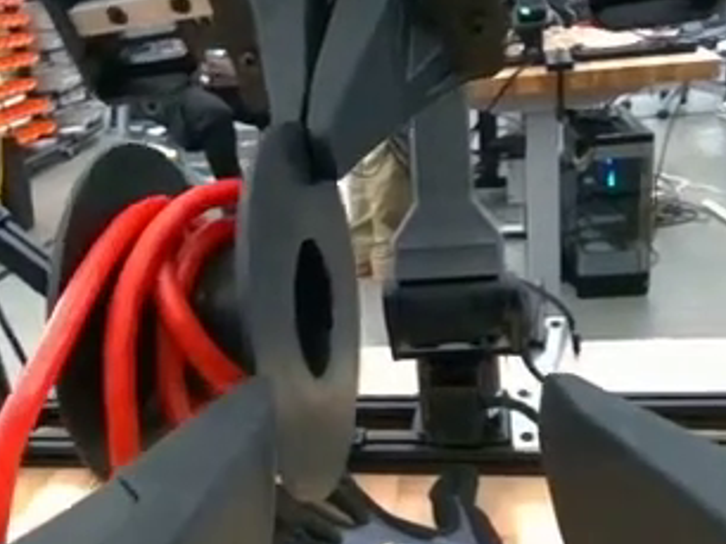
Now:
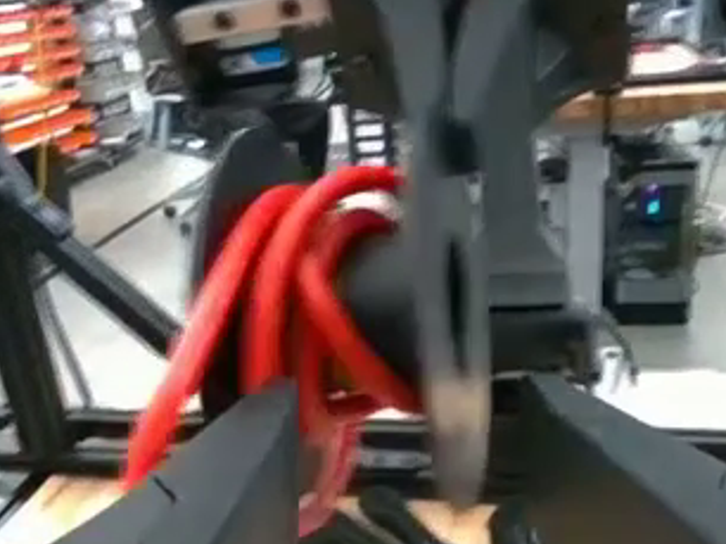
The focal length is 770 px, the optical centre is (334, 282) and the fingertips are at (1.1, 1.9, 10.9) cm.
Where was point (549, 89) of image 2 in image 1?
[419, 88]
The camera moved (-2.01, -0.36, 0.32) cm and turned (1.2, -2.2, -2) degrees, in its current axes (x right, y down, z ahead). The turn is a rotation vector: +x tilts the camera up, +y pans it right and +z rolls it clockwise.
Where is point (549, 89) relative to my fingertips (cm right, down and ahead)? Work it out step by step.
Match in image 1: (419, 88)
Lens distortion: small
With the camera's turn undone = (419, 88) rotated by (-1.2, 2.2, 2) degrees = (455, 108)
Parallax in x = 455 - 549 = -94 px
Pixels from centre = 455 - 334 = 121 px
Depth = (focal length * move right - pixels from centre * move ahead) / parallax = (770 * (-2.01) - 121 * 0.32) / (-94) = (-1547.7 - 38.72) / (-94) = -1586.42 / (-94) = 16.9 cm
Right of the camera = (x - centre x) * depth / focal length = (549 - 334) * 16.9 / 770 = 4.7 cm
Down from the camera = (y - centre y) * depth / focal length = (89 - 282) * 16.9 / 770 = -4.2 cm
From the fingertips = (right, down, depth) - fingertips = (4.7, -4.2, 16.9) - (1.1, 1.9, 10.9) = (3.6, -6.1, 6.0) cm
Is that point where the fingertips would close? no
